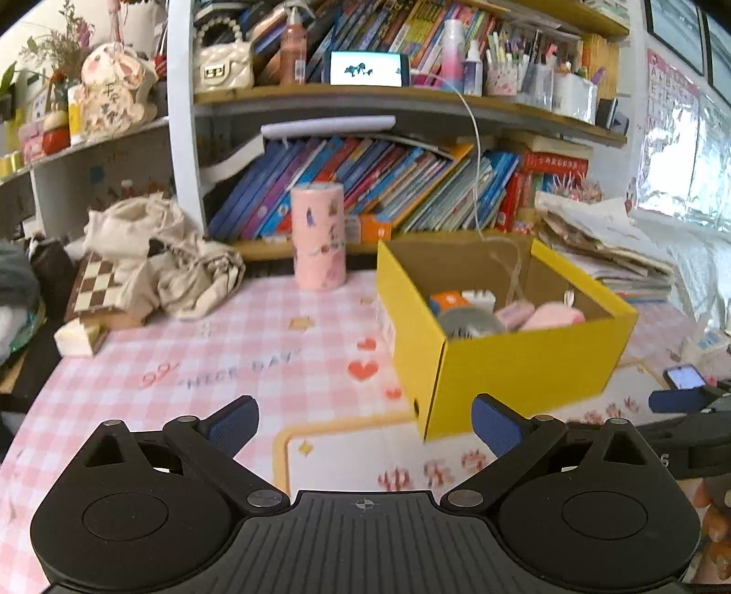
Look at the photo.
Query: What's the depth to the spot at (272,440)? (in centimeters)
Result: 29.7 centimeters
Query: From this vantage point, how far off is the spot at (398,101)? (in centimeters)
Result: 59.6 centimeters
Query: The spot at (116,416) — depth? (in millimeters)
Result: 297 millimeters
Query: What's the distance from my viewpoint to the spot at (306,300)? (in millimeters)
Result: 531 millimeters
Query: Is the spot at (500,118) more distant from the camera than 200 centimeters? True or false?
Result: False
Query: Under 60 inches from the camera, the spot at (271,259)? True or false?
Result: True
